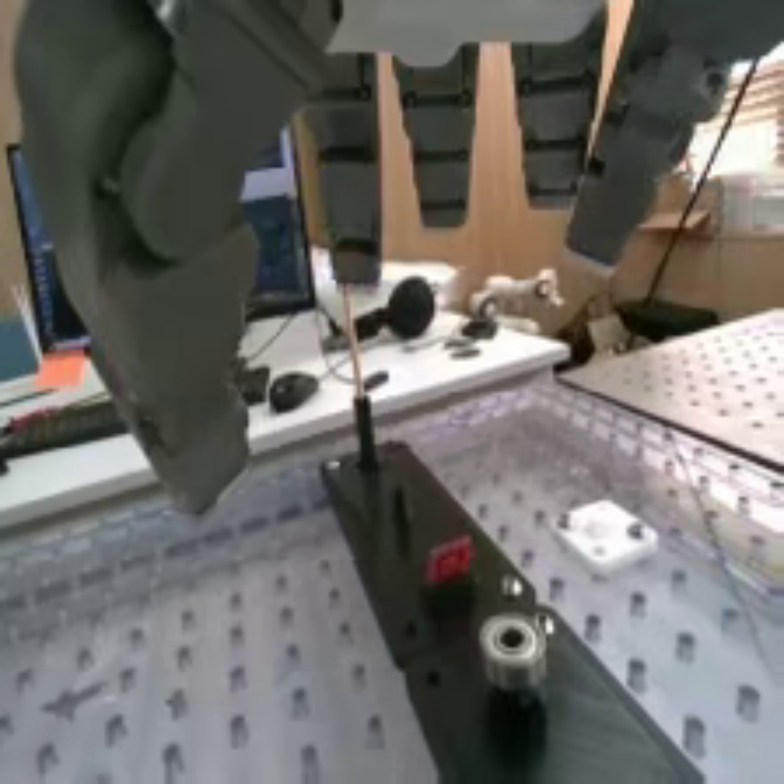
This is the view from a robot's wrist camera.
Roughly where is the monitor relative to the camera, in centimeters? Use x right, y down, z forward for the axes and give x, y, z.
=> [-26.2, -31.3, 99.5]
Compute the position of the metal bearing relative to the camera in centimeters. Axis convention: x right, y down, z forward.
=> [4.3, 7.1, 17.6]
